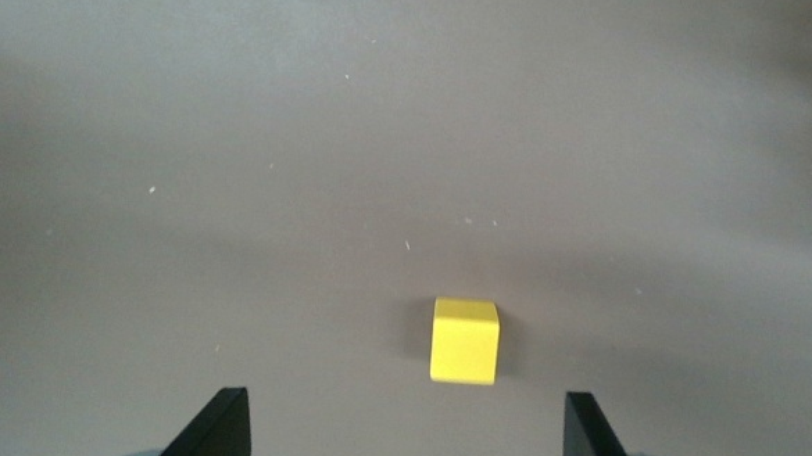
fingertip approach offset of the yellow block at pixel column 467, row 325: 235 millimetres
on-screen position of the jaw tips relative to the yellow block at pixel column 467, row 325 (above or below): below
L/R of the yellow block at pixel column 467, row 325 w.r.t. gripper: right
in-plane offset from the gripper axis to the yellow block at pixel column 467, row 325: right 28 millimetres / down 54 millimetres
